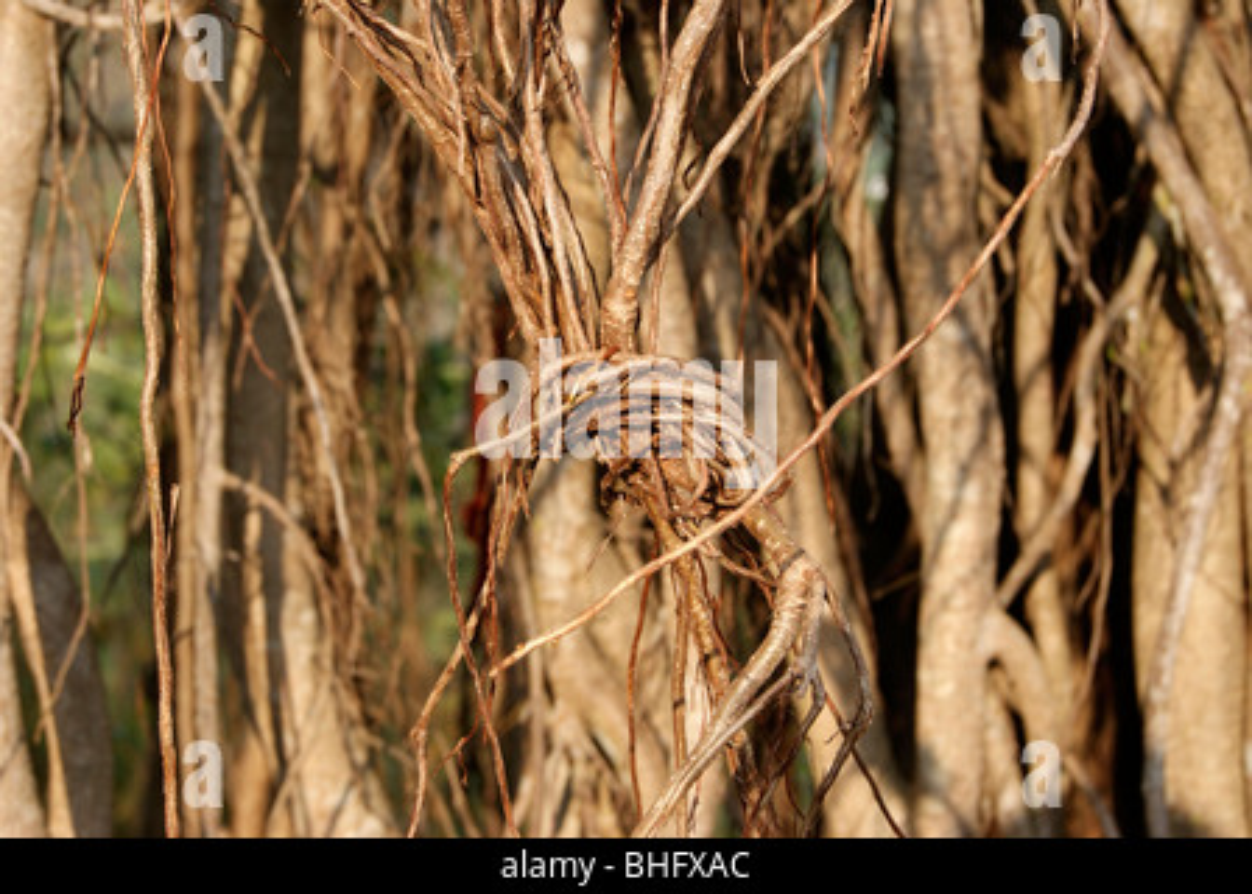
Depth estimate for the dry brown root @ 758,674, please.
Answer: ~1.81 metres
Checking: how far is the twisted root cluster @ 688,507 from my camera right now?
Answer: ~1.92 metres
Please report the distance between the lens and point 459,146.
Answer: ~1.93 metres
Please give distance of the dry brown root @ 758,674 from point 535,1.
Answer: ~0.66 metres
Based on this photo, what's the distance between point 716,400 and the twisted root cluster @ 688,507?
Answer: ~0.10 metres
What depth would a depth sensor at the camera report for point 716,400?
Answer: ~1.90 metres
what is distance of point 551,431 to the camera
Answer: ~1.91 metres
